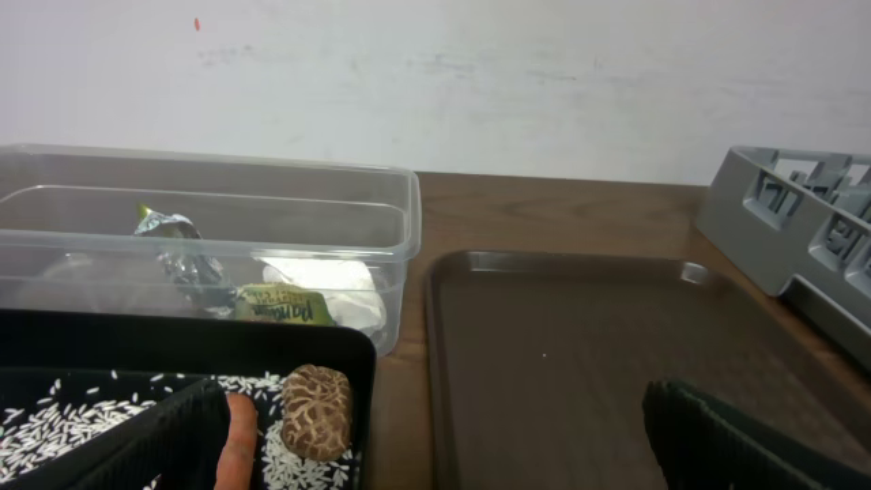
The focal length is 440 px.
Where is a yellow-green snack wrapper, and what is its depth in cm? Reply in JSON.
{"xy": [282, 304], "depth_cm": 27.7}
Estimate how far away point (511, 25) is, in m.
0.529
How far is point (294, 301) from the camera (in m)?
0.276
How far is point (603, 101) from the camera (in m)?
0.590
